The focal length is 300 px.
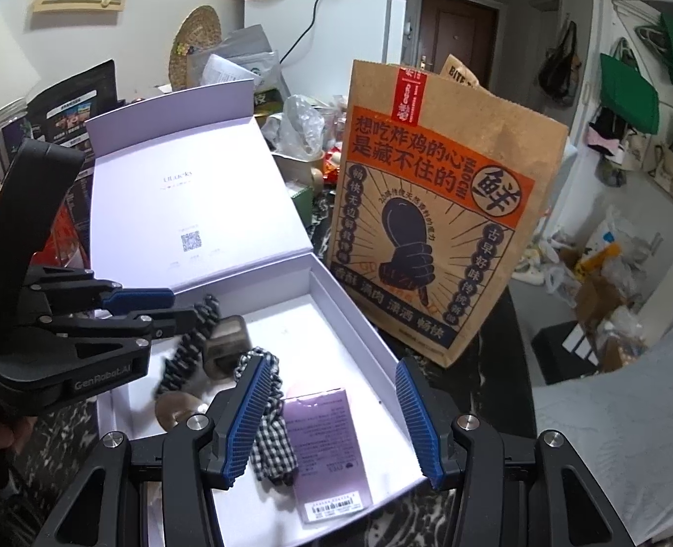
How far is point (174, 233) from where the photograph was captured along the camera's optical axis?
261 mm

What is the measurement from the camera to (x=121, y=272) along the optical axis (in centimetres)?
23.1

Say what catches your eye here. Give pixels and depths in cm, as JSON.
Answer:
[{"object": "checked scrunchie", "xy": [271, 439], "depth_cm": 16.0}, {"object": "purple carton", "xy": [330, 439], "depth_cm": 18.0}]

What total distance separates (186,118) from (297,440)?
37.2 centimetres

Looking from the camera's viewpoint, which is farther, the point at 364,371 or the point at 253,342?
the point at 253,342

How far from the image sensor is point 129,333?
0.13 metres

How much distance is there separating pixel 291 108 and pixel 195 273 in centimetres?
29.3

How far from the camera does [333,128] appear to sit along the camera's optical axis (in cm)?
52.4

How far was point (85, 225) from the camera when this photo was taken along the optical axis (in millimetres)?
310

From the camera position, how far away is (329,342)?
0.28 m

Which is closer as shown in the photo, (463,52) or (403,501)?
(403,501)

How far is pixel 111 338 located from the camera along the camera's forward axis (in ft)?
0.37

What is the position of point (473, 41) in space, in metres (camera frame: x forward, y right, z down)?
(2.467, 1.580, -2.700)

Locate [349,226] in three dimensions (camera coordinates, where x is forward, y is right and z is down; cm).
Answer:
(26.2, 1.1, -4.1)

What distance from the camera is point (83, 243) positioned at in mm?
314

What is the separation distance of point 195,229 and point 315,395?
0.19 metres

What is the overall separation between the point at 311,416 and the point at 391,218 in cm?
15.8

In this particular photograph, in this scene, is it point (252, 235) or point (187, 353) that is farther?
point (252, 235)
